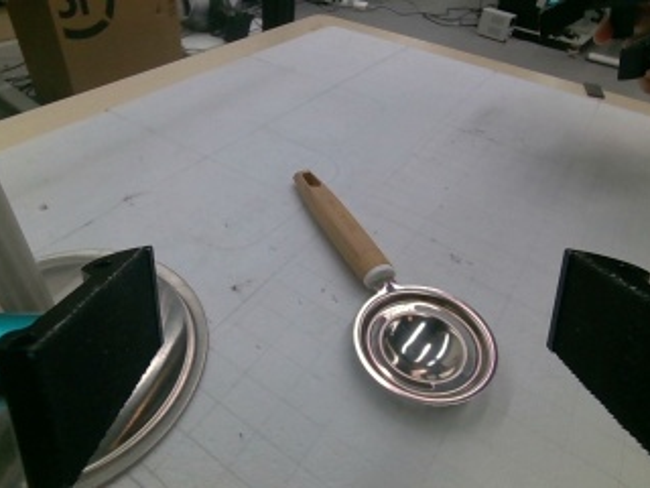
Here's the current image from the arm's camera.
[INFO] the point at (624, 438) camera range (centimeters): 21.6
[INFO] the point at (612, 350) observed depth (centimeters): 7.9
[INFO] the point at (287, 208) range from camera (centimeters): 32.2
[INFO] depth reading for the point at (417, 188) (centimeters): 35.9
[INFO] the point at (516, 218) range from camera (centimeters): 34.1
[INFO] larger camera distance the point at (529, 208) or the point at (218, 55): point at (218, 55)
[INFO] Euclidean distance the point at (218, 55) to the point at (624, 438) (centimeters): 53.1
